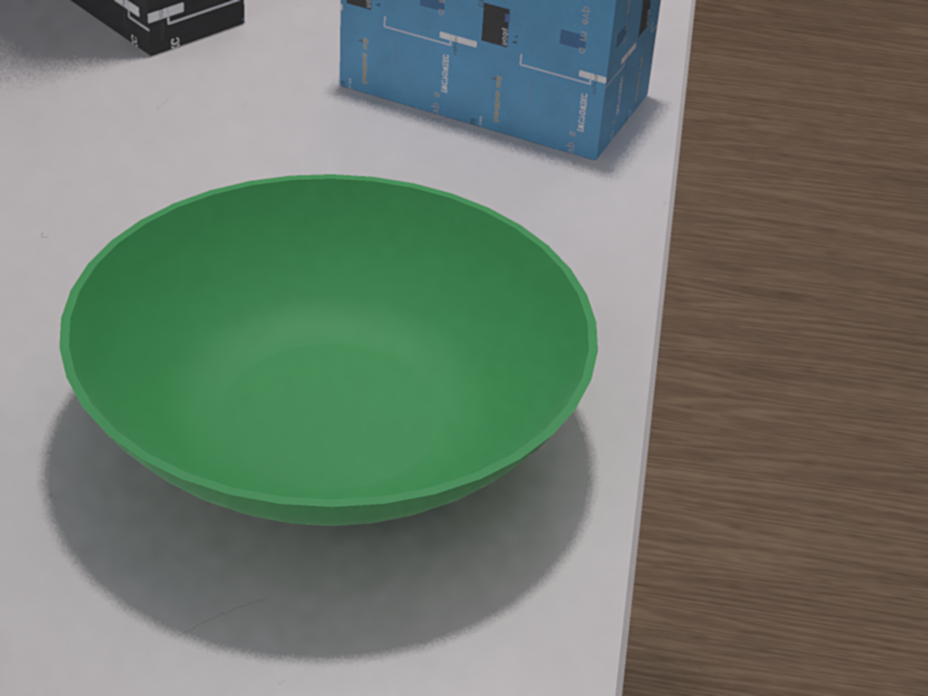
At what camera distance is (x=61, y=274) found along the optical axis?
0.640m

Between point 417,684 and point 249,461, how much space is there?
0.342 feet

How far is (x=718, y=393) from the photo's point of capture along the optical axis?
194.9cm

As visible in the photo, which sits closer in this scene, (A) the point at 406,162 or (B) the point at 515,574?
(B) the point at 515,574

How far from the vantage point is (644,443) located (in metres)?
0.585

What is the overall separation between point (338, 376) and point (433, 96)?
0.617 feet

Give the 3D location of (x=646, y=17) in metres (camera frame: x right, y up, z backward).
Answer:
(0.077, 0.140, -0.725)

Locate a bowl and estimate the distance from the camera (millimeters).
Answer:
(328, 346), 609 millimeters

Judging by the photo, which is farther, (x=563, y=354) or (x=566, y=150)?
(x=566, y=150)

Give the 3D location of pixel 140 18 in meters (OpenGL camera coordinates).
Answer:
(-0.144, 0.147, -0.762)

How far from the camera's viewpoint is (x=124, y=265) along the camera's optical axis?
0.584 m

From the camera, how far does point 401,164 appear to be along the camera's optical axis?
2.336 feet

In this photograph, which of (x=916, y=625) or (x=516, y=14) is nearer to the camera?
(x=516, y=14)

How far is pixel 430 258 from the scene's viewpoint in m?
0.619

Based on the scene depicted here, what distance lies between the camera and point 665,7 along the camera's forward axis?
835mm

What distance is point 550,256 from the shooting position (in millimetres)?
591

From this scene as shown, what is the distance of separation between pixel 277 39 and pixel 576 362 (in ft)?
0.987

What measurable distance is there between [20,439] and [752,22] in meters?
2.239
